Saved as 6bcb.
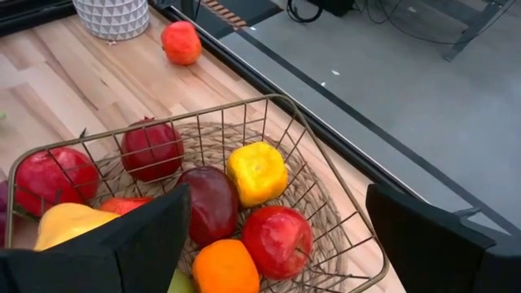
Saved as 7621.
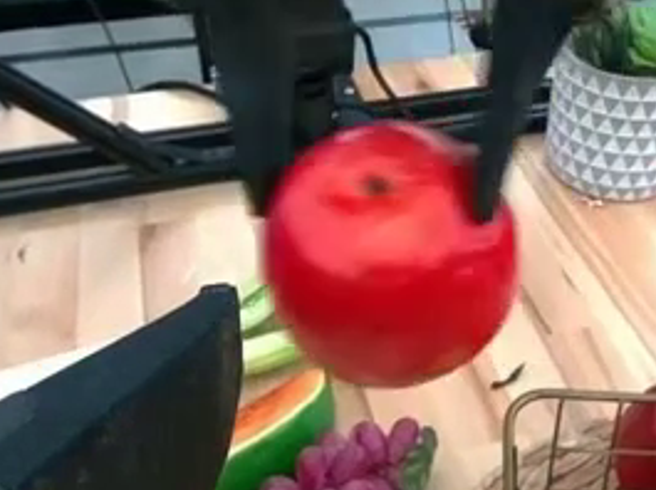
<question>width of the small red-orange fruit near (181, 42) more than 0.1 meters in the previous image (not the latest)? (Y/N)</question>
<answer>N</answer>
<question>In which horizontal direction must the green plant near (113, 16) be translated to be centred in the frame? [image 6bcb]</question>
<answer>Right</answer>
